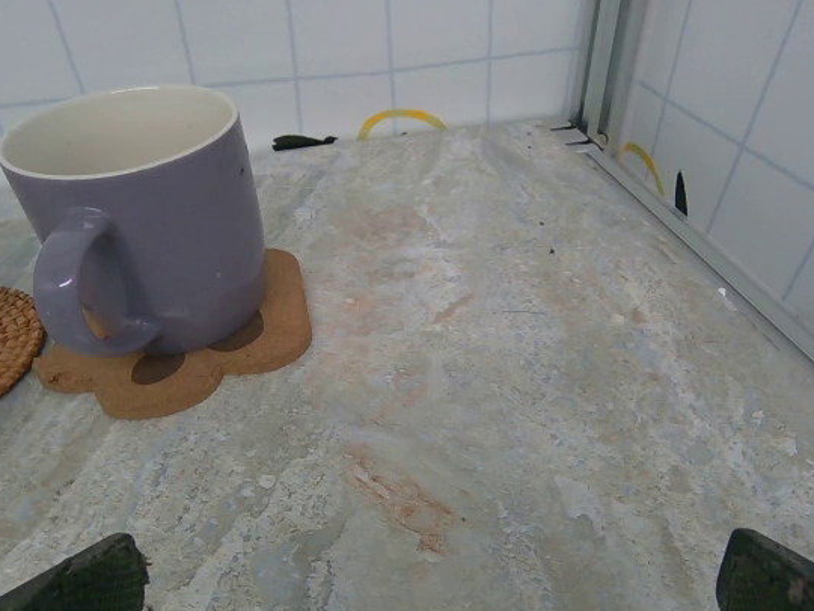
Question: Set the gripper width for the purple cup: how wide is it (inches)?
Answer: 3.2 inches.

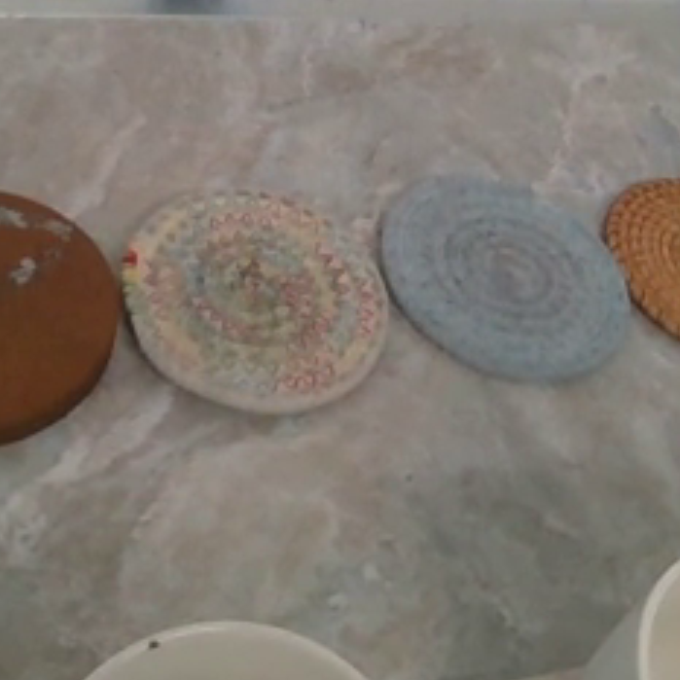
Question: Set the gripper width for the blue-grey coaster: how wide is it (inches)?
Answer: 4.3 inches.

